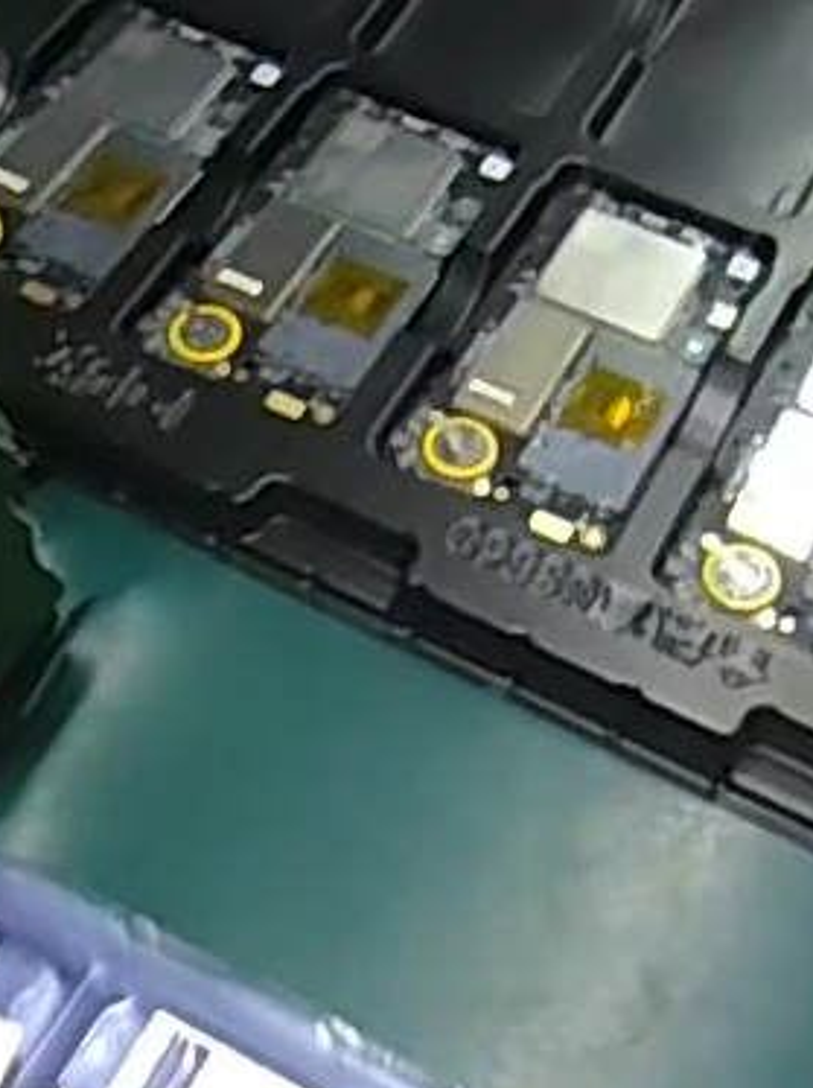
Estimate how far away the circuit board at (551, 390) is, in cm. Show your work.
Edge pixels: (700, 226), (527, 531)
Actual span ≈ 10.1 cm
Span in the image = √((700 - 527)² + (531 - 226)²) = 351 px
Focal length ≈ 1640 px
Distance = focal length × actual span / span in the image = 1640 × 10.1 / 351 = 47.2 cm
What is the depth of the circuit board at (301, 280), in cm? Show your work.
Edge pixels: (420, 118), (219, 378)
Actual span ≈ 9.9 cm
Span in the image = √((420 - 219)² + (378 - 118)²) = 329 px
Distance = focal length × actual span / span in the image = 1640 × 9.9 / 329 = 49.3 cm
